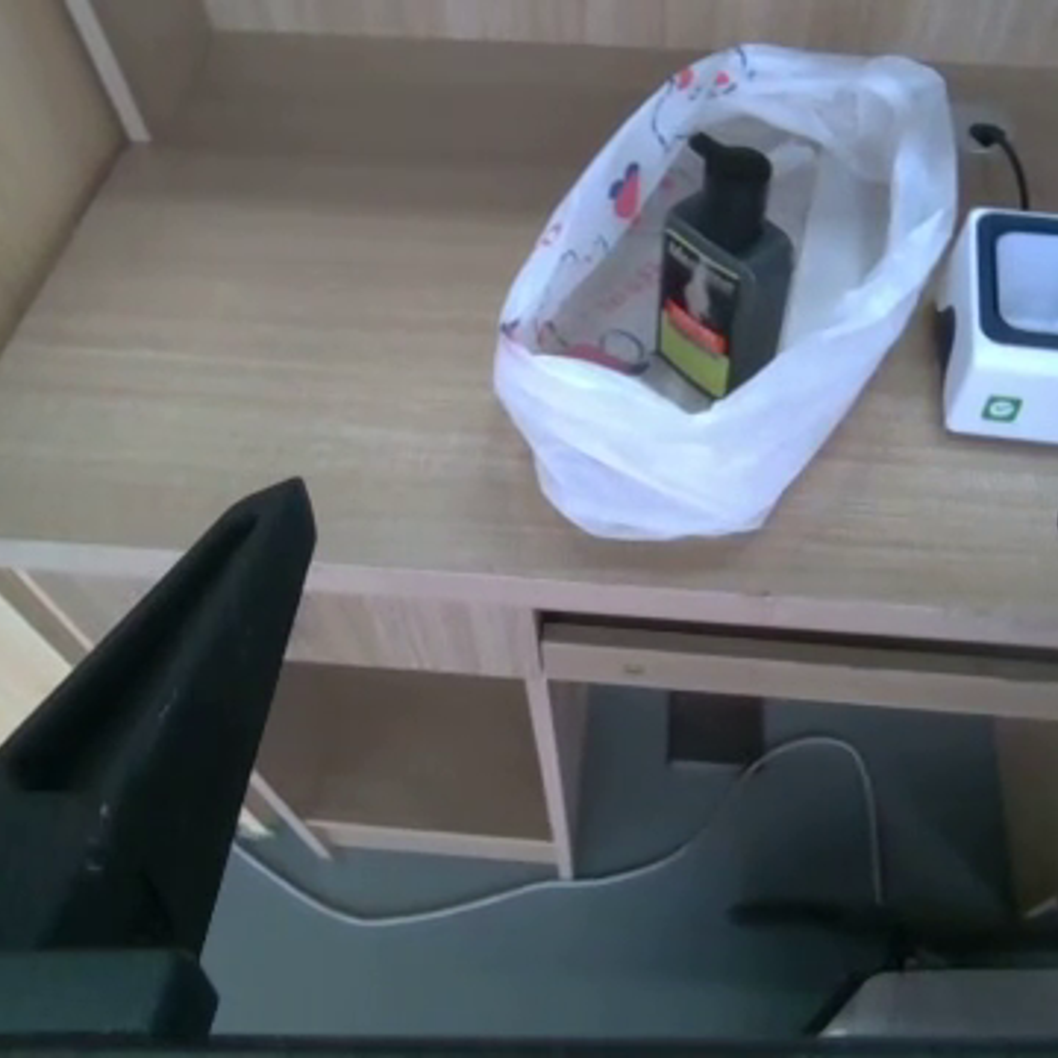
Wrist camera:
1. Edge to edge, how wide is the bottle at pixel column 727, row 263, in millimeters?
Roughly 62 millimeters.
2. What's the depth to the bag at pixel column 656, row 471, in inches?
Roughly 17 inches.
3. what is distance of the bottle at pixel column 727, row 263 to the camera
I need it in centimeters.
Roughly 45 centimeters.
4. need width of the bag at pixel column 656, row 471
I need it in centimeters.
Roughly 17 centimeters.
